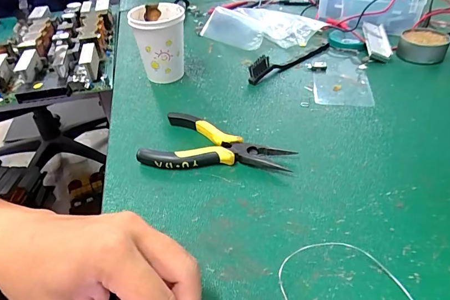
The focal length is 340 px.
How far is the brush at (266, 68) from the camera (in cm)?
49.0
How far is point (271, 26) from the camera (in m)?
0.58
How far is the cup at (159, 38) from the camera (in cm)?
46.7
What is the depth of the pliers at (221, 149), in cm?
35.0
